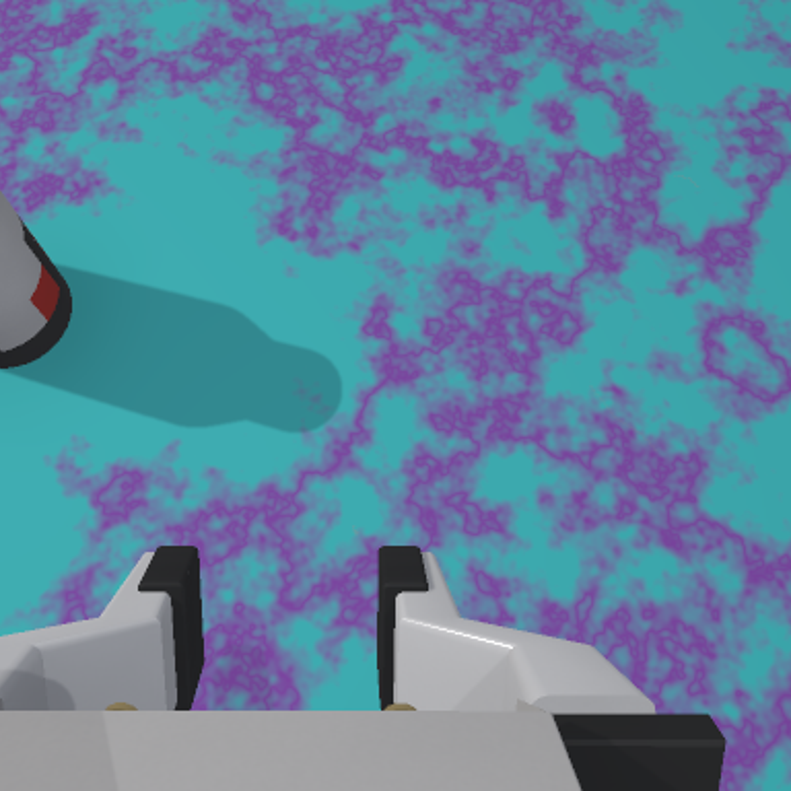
Horizontally speaking, is the surface at <670, 244> right of the tool tip? Write 1 for yes and 0 for no. 1
How far does the hand need to go straight ahead to be even with the surface at <147, 390> (centimetres)? Tell me briefly. It's 15.3 centimeters.
how much further forward from fingertips to the surface at <730, 779>
In centimetres, please. Tell me briefly. About 7.8 centimeters along the axis.
on the wrist cam picture how far up or down is the surface at <147, 390> from where the fingers aim
In centimetres, please. Tell me briefly. Go 0.1 centimeters up.
The surface at <730, 779> is on the left or the right of the end effector? Tell me briefly. Right for the surface at <730, 779>.
Is the surface at <147, 390> right of the gripper or left of it? Tell me briefly. Left!
